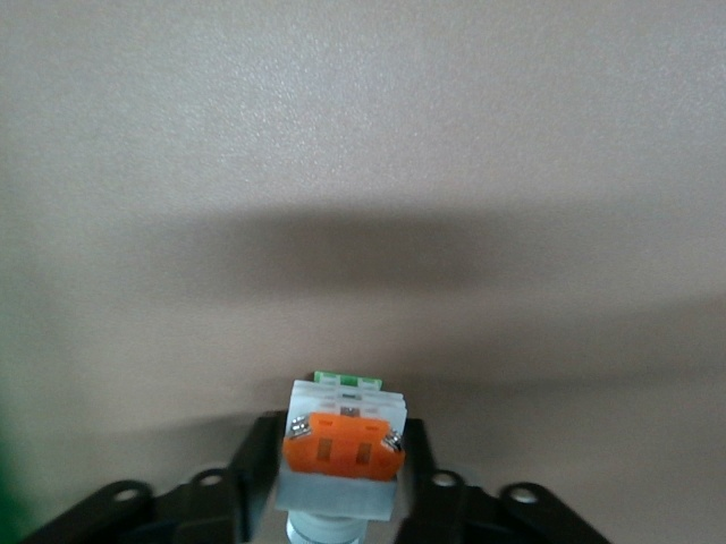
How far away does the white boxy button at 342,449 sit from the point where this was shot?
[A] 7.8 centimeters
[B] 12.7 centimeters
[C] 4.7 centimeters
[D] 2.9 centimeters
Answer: B
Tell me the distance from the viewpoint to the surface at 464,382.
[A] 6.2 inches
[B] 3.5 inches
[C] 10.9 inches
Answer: A
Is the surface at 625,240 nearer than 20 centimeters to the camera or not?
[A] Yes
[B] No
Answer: A
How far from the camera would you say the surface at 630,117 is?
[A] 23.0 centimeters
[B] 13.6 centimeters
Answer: B
